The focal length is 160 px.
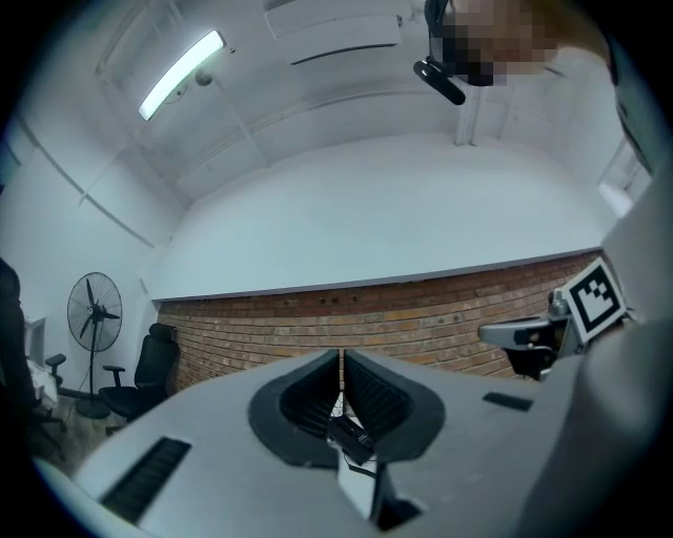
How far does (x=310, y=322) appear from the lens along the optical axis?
88.0 centimetres

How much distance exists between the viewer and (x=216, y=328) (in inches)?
40.35

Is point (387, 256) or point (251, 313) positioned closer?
point (387, 256)

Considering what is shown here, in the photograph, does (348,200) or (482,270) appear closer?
(482,270)

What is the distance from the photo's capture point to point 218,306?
3.644 ft

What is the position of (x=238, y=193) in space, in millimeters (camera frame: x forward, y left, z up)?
(1572, 1169, 881)

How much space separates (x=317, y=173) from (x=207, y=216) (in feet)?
4.79

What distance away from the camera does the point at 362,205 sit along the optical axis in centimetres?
98.8

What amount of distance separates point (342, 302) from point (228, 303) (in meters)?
0.92

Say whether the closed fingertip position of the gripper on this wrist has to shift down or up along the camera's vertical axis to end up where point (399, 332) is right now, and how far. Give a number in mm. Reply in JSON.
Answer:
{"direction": "down", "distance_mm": 270}

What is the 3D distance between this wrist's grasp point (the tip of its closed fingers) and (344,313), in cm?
77.1

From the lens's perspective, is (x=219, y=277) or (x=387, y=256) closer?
(x=387, y=256)

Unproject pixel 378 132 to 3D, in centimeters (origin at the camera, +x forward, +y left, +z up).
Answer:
(136.7, -43.0, 146.8)

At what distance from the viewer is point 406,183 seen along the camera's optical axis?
3.253 feet

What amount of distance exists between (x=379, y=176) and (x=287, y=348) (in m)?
1.34

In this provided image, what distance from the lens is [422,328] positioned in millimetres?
715

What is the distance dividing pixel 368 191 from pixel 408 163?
1.591ft

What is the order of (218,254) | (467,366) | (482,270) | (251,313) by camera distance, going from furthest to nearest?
(218,254)
(251,313)
(482,270)
(467,366)

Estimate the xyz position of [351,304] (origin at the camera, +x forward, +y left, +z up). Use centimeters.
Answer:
(86.8, -7.6, -19.8)

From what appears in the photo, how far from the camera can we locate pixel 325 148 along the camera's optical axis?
1509 mm

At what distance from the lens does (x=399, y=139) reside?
1301 mm

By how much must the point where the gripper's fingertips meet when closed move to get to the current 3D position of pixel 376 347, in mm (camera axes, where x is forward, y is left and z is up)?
(625, -187, -341)

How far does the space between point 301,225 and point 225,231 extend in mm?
851

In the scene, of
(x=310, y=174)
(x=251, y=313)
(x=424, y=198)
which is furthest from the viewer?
(x=310, y=174)

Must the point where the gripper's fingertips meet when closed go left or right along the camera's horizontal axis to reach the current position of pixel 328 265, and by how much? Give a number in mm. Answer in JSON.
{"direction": "left", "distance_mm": 59}

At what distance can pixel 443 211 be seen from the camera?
0.82 m

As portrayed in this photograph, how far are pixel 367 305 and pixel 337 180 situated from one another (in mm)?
990
